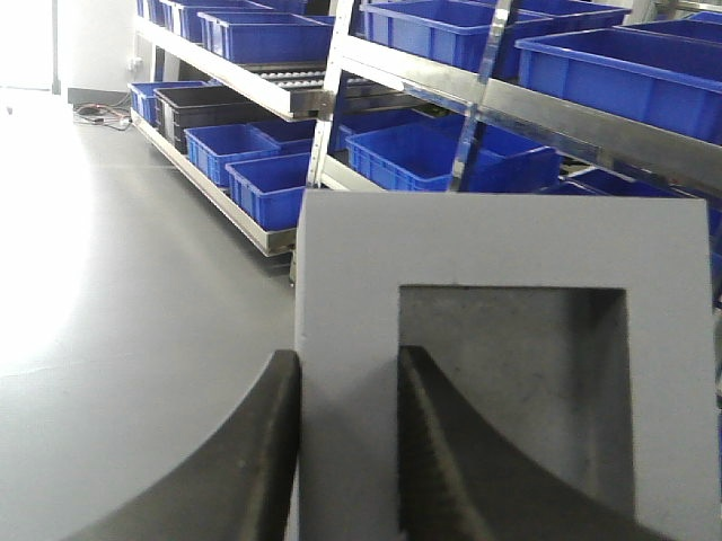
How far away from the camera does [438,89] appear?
1523 millimetres

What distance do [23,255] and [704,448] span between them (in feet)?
7.67

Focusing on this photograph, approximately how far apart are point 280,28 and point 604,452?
2.42m

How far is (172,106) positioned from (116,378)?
1.61 m

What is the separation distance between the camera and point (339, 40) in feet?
6.16

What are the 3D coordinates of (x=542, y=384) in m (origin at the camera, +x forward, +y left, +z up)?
(0.132, -0.046, -0.033)

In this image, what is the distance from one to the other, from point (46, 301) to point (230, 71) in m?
1.12

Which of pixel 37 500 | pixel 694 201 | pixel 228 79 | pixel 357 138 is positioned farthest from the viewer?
pixel 228 79

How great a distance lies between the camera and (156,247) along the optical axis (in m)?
2.32

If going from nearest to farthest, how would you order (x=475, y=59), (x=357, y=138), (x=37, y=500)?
(x=37, y=500)
(x=475, y=59)
(x=357, y=138)

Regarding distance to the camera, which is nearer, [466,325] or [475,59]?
[466,325]

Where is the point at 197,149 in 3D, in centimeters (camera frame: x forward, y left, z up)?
(259.3, 69.6, 44.7)

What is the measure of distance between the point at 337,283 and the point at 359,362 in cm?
1.6

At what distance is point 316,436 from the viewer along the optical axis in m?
0.11

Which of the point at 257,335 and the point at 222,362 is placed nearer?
the point at 222,362

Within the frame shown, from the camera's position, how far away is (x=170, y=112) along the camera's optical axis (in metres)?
2.80

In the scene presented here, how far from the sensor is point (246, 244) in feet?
8.17

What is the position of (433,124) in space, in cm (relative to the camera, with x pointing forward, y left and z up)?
(203.4, -31.4, 44.2)

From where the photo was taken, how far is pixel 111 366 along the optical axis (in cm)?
161.5

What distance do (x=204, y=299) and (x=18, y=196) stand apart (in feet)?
3.75

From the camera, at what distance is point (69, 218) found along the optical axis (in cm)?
241.6

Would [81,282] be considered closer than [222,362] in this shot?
No

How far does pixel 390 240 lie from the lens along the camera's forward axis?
114mm
